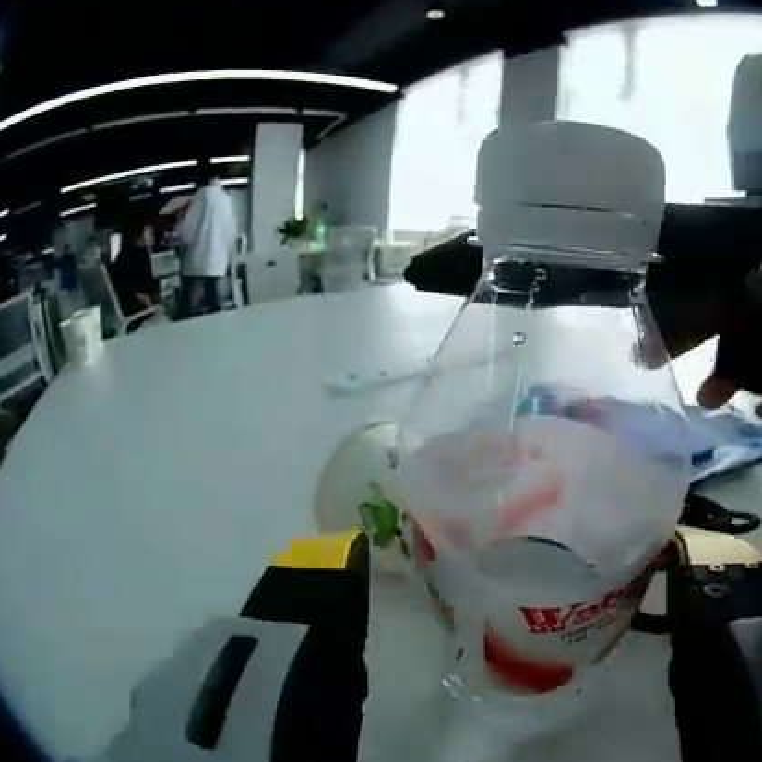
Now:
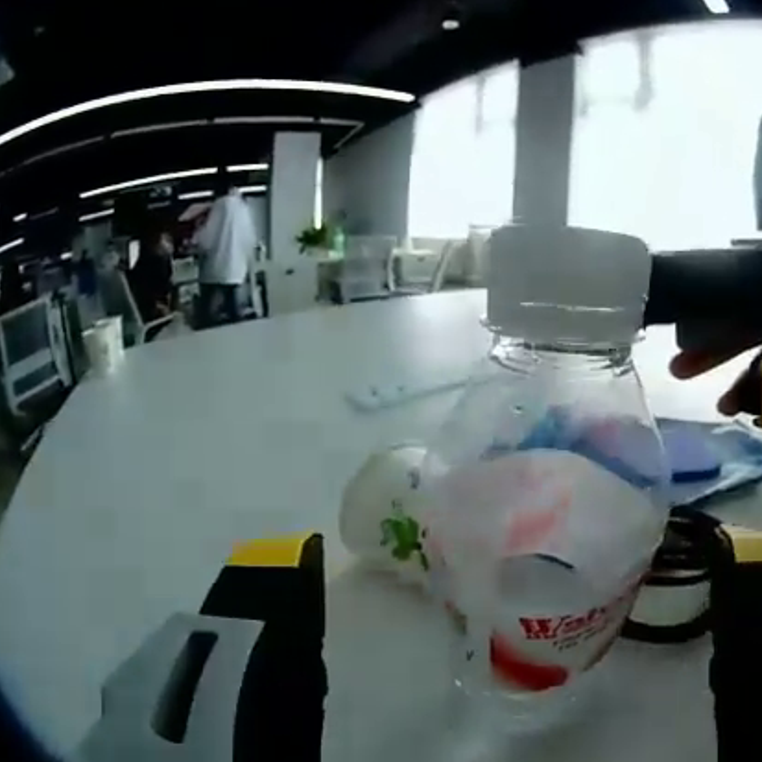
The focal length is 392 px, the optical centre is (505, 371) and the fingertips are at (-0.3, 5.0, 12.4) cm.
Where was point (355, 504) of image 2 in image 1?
[330, 488]
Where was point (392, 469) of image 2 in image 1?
[369, 450]
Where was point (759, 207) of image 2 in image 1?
[736, 163]
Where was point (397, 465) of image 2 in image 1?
[375, 446]
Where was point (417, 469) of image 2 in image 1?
[395, 449]
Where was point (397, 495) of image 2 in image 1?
[375, 476]
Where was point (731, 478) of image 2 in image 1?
[725, 461]
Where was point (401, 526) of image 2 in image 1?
[380, 510]
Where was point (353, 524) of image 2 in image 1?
[329, 511]
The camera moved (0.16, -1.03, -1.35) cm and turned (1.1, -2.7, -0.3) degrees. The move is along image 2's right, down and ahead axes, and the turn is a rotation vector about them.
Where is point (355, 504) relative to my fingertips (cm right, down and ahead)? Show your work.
In image 1: (330, 488)
Lens distortion: too large to triangulate
Depth by eye ≈ 17.6 cm
Right of the camera ≈ -7.4 cm
Down from the camera ≈ 6.6 cm
Offset = (right, down, depth) - fingertips = (-7.4, 6.6, 17.6) - (-0.3, 5.0, 12.4) = (-7.1, 1.6, 5.2) cm
Would closing now pinch that exact spot? no
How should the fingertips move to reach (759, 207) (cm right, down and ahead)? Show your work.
In image 1: (736, 163)
Lens distortion: too large to triangulate
Depth by eye ≈ 14.3 cm
Right of the camera ≈ 11.9 cm
Down from the camera ≈ -7.7 cm
Offset = (right, down, depth) - fingertips = (11.9, -7.7, 14.3) - (-0.3, 5.0, 12.4) = (12.2, -12.7, 1.9) cm
Would closing now pinch that exact spot? no
